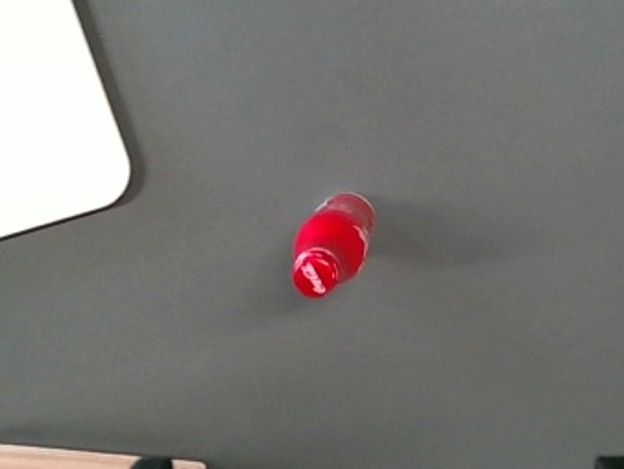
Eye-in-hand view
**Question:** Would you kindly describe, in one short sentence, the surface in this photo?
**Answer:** It is a plain, smooth, dark grey surface.

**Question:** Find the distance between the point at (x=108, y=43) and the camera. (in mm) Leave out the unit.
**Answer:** 604

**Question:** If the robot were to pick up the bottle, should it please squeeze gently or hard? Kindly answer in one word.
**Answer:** Gently

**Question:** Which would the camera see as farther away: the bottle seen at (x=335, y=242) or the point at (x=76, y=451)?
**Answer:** point at (x=76, y=451)

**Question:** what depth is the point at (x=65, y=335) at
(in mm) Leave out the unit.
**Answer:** 657

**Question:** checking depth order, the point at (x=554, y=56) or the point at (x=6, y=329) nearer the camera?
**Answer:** point at (x=554, y=56)

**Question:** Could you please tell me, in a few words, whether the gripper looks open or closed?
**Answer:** It looks open.

